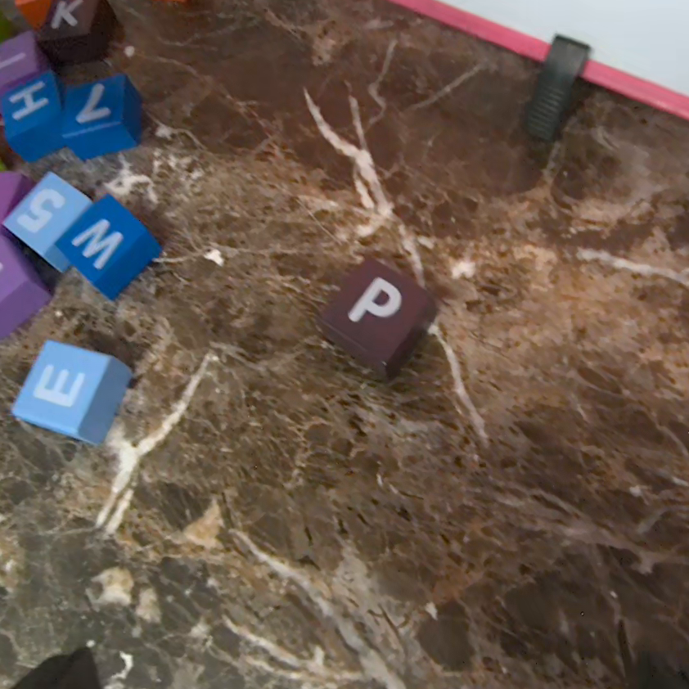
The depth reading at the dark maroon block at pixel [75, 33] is 11 inches.
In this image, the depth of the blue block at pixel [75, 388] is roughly 8 inches.
